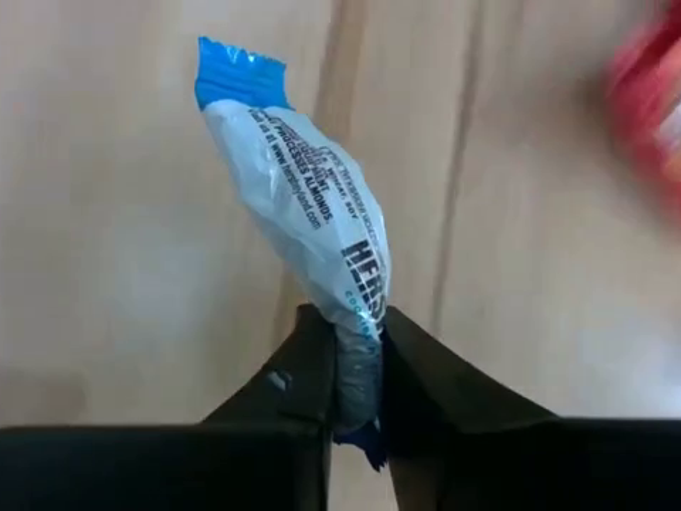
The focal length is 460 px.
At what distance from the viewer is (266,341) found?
123 millimetres

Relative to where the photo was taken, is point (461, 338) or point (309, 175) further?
point (461, 338)

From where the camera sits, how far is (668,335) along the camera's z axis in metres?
0.15

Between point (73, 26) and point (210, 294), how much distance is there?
0.08 meters

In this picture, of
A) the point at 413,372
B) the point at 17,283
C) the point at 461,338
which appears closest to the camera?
the point at 413,372

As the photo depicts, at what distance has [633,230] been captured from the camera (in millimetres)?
150

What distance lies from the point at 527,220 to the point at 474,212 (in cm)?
1.7

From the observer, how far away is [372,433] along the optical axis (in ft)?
0.28

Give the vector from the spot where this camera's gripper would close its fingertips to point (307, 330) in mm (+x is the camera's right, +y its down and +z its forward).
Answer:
(-11, -3, -18)

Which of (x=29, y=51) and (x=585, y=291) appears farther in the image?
(x=585, y=291)

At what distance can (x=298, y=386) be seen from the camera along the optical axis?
67 millimetres

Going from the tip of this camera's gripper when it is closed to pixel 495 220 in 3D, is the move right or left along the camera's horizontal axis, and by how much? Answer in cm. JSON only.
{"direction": "right", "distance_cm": 4.2}

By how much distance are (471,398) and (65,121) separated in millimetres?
119

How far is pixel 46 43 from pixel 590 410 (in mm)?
186

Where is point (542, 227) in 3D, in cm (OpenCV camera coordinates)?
(6.1, -0.8, 14.4)

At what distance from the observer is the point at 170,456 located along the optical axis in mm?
35

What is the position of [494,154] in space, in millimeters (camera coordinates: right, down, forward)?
(47, -31, 143)

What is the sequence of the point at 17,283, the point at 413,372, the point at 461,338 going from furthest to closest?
1. the point at 461,338
2. the point at 17,283
3. the point at 413,372

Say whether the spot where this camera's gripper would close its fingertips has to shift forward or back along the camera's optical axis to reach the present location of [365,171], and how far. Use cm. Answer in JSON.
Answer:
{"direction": "forward", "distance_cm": 2.4}

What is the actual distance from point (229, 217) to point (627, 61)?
12.3 centimetres

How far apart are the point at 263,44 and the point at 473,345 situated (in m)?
0.11

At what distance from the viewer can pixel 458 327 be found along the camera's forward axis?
0.14m

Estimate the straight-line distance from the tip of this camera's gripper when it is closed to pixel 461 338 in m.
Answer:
0.04

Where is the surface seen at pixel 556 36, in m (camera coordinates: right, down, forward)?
(0.070, -0.072, 0.153)

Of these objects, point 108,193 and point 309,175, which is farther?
point 108,193

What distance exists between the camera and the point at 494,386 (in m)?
0.07

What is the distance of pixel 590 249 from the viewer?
5.76 inches
